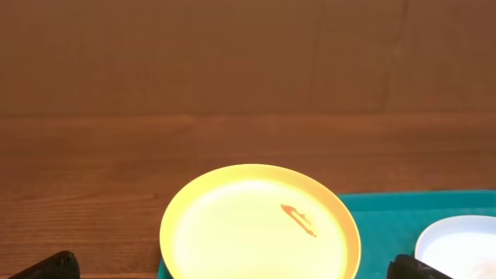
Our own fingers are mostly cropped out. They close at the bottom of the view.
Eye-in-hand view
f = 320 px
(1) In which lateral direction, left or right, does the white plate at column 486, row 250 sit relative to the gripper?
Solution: right
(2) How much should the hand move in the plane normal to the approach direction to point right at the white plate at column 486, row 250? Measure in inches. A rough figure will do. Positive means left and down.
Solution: -10, 6
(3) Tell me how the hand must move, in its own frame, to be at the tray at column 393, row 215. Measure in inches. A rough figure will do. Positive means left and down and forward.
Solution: -7, 6, 9
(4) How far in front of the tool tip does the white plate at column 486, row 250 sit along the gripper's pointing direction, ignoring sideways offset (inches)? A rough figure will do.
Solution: 7
